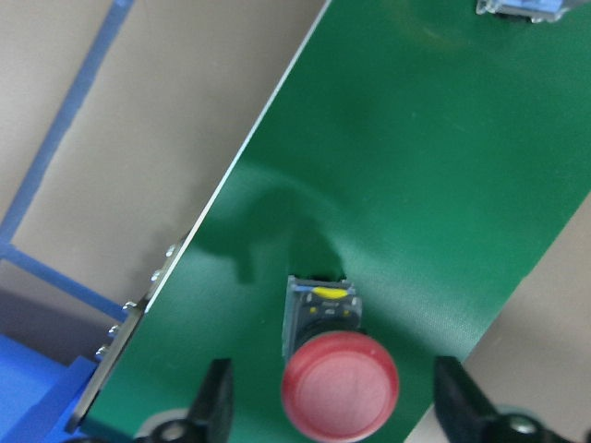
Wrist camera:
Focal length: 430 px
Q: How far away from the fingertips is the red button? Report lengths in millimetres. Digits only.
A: 16
